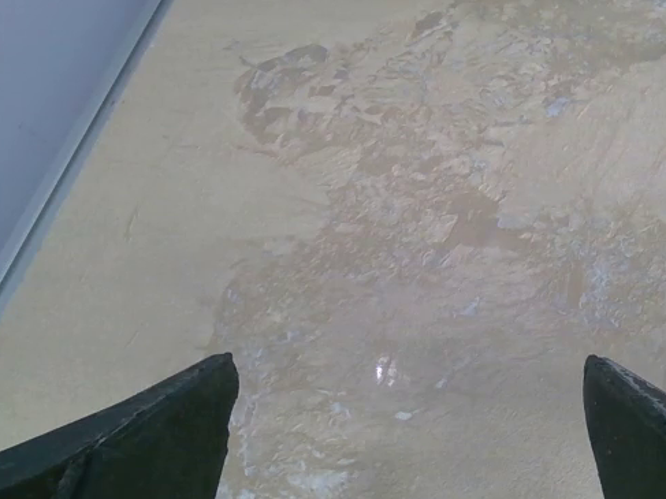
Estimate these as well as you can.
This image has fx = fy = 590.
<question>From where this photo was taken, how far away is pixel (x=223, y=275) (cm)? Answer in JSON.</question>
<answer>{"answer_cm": 28.0}</answer>
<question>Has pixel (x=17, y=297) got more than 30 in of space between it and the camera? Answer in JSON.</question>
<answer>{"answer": false}</answer>
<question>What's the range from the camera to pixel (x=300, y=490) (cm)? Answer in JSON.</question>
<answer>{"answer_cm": 21.8}</answer>
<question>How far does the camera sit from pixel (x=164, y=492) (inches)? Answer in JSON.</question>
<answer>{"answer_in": 4.5}</answer>
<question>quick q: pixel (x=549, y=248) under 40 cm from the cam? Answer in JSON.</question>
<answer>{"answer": true}</answer>
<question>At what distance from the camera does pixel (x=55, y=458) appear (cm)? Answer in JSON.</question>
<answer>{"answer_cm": 9.2}</answer>
